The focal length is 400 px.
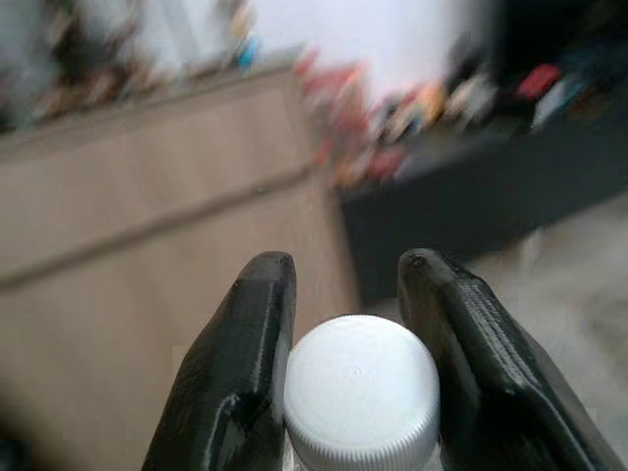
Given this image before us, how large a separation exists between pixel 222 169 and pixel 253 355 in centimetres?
61.0

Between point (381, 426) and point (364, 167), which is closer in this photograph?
point (381, 426)

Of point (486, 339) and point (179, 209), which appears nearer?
point (486, 339)

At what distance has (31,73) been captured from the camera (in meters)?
0.916

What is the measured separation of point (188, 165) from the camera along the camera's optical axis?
0.618 meters

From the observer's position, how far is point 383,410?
6.4cm

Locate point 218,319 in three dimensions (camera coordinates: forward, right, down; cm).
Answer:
(6.9, -1.7, 1.5)

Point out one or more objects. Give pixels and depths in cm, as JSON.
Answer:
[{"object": "white bottle cap", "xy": [361, 391], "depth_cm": 6.6}]

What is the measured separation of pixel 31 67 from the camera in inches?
36.32

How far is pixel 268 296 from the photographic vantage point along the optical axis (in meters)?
0.072

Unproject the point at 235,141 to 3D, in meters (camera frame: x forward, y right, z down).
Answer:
(0.632, -0.130, -0.143)

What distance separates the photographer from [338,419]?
0.064 m

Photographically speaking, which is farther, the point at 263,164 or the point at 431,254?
the point at 263,164

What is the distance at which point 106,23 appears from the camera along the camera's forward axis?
2.720ft

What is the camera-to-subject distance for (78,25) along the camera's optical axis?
0.816 metres

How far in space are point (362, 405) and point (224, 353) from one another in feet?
0.078

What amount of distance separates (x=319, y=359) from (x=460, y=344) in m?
0.024

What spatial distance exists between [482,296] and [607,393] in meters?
1.203
